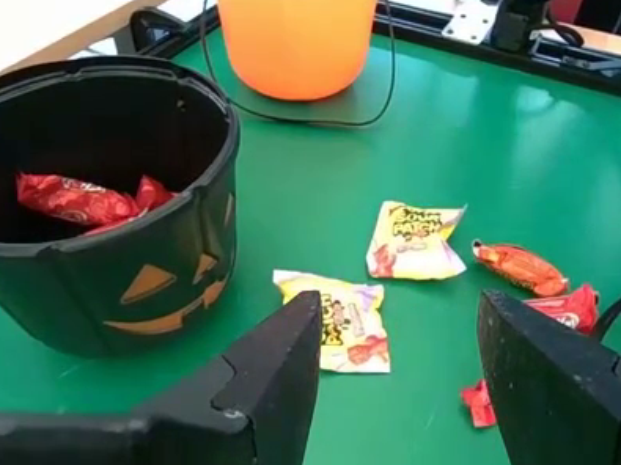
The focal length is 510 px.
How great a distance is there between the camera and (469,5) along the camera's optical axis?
2.227 feet

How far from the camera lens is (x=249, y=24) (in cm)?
47.3

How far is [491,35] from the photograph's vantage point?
0.617 metres

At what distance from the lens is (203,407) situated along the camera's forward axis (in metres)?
0.061

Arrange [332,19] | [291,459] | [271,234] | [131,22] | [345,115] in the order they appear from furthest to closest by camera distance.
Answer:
[131,22]
[345,115]
[332,19]
[271,234]
[291,459]

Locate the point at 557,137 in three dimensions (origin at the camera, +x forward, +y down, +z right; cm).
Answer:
(51.3, -9.9, 25.7)

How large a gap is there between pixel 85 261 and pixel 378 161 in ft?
1.012

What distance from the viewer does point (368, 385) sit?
327 millimetres

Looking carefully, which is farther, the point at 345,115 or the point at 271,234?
the point at 345,115

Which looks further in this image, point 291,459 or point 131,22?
point 131,22

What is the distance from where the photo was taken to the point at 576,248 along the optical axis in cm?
40.8

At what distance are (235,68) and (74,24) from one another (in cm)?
22.3

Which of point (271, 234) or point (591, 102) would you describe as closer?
point (271, 234)

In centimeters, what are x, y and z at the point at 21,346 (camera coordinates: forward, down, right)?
(34.6, 7.6, -19.1)

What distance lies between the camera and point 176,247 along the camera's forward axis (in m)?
0.266

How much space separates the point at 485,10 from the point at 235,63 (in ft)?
1.199

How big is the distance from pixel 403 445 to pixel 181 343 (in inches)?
6.22

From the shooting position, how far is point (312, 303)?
0.097m

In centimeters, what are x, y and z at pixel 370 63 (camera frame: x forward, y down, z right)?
(60.4, -20.2, 7.2)

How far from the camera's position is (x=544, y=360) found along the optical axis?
72 mm

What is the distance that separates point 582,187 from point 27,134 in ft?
1.497

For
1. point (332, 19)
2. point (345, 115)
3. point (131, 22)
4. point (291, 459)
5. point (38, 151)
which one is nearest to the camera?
point (291, 459)

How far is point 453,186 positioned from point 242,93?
0.819 feet
